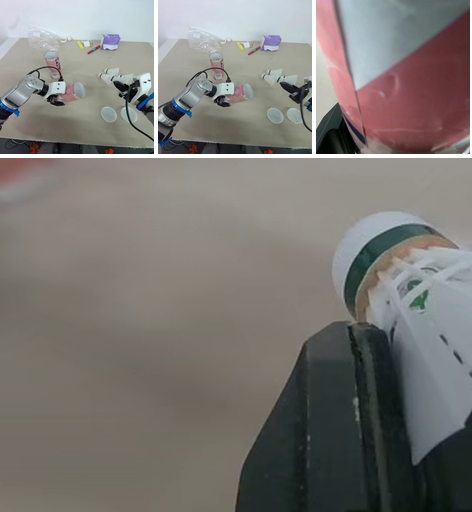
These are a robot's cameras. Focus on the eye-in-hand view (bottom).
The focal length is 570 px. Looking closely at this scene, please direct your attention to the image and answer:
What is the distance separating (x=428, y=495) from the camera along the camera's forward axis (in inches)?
2.38

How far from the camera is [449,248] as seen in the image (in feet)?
0.33

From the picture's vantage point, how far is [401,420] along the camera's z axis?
66 mm

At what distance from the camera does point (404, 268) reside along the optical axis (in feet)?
0.31

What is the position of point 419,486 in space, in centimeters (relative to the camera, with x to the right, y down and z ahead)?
(2.0, 1.7, 6.1)

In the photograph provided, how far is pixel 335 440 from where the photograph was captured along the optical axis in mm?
63

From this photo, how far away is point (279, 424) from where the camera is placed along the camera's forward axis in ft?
0.23

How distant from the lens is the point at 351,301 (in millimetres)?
106

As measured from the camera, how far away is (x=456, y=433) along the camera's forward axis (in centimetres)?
6.2

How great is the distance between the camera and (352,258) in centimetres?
10.6
